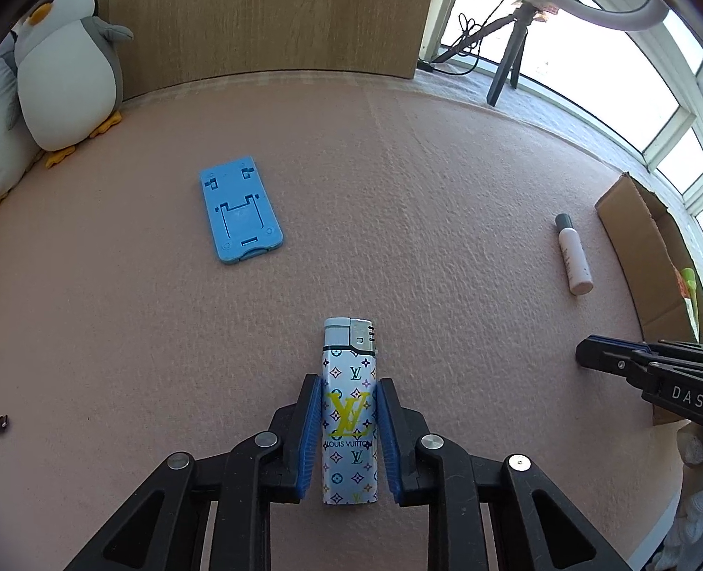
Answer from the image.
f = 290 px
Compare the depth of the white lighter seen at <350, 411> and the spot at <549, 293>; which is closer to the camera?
For the white lighter seen at <350, 411> versus the spot at <549, 293>, closer to the camera is the white lighter seen at <350, 411>.
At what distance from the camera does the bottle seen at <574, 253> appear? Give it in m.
The camera's distance to the bottle seen at <574, 253> comes out to 0.179 m.
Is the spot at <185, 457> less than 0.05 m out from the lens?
No
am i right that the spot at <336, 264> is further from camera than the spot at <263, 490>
Yes
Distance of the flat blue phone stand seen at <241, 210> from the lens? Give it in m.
Seen from the camera, the flat blue phone stand seen at <241, 210> lies at a depth of 0.158 m.
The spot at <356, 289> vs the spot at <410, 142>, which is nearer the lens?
In the depth comparison of the spot at <356, 289> and the spot at <410, 142>, the closer one is the spot at <356, 289>.
